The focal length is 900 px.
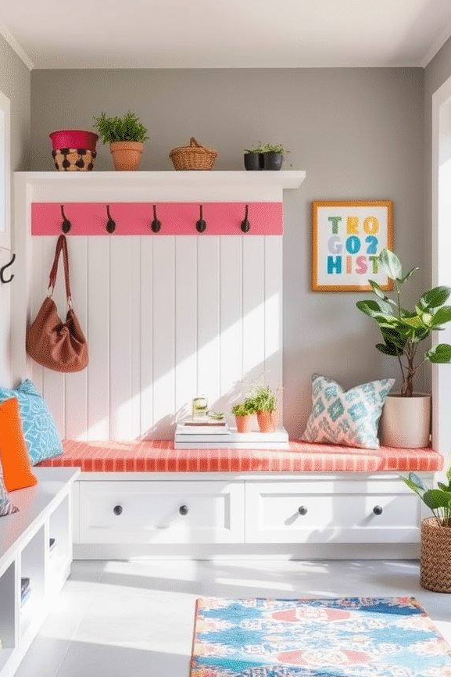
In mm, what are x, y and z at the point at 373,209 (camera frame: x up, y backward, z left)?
(715, -4972, -816)

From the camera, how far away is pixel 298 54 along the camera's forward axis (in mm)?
4808

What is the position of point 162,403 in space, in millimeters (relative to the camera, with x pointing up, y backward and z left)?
(-361, -4942, 346)

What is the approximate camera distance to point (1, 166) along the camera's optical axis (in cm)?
448

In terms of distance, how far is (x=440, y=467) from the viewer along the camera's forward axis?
4404 millimetres

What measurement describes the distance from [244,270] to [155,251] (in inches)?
19.8

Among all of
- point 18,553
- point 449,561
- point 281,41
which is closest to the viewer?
point 18,553

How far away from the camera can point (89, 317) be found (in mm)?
4927

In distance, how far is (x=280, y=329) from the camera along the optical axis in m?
4.97

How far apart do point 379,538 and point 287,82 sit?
250 cm

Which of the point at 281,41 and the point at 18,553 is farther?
the point at 281,41

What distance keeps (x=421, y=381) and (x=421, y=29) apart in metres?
1.84

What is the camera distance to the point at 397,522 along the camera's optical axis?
4.43 m

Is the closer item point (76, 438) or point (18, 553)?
point (18, 553)

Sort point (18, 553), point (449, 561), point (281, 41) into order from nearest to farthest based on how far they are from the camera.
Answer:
point (18, 553)
point (449, 561)
point (281, 41)

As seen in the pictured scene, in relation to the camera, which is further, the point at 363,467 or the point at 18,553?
the point at 363,467

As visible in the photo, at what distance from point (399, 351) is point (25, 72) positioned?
2.51 metres

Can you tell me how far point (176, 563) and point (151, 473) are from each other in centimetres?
46

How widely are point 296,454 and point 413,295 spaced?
1.19 m

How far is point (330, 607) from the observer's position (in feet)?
12.0

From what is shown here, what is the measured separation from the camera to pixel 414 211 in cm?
499

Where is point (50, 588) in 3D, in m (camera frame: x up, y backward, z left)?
(-1.02, -3.64, 0.72)

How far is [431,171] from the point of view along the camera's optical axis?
187 inches
